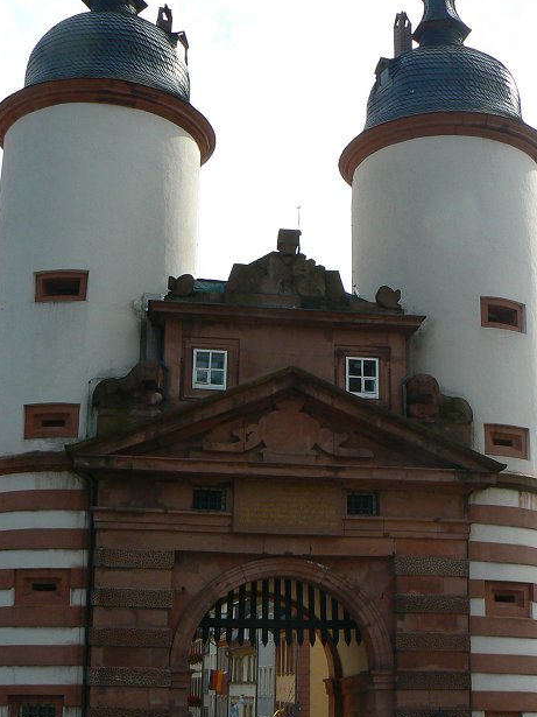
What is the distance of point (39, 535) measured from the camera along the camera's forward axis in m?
24.0

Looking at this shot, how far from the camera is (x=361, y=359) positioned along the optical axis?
26.1 meters

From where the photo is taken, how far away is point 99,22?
28.2m

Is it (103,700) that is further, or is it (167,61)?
(167,61)

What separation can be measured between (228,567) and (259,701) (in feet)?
130

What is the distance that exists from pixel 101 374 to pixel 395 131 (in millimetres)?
9209

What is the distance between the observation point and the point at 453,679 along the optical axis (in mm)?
23634

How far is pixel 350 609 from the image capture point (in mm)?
24045

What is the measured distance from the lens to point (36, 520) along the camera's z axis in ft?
79.1

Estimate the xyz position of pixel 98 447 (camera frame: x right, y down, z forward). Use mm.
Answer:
(-3287, 1713, 23602)

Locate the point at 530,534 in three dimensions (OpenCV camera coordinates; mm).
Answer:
(5579, 3743, 25846)

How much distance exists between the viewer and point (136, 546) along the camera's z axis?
23.5 meters

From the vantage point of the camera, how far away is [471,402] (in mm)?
26497

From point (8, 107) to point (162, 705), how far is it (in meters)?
13.9

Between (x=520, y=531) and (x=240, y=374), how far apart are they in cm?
676

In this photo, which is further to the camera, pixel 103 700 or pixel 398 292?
pixel 398 292

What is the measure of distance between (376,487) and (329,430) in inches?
58.5

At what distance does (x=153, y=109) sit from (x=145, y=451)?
328 inches

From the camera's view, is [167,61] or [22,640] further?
[167,61]

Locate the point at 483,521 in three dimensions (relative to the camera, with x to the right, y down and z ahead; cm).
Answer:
(447, 338, 2518)

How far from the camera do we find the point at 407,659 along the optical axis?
930 inches
